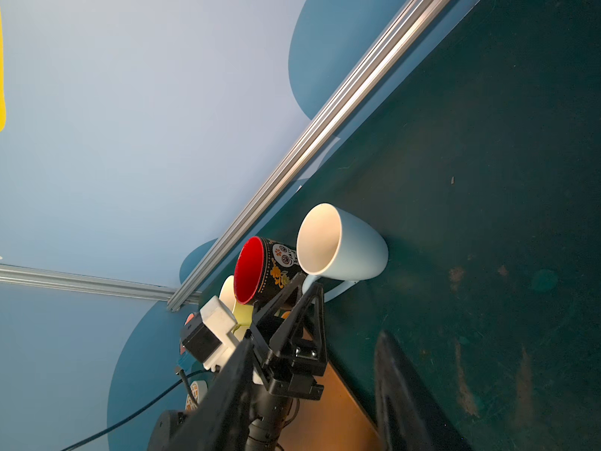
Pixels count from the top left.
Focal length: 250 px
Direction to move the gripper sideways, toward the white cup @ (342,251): right.
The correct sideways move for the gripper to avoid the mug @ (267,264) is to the right.
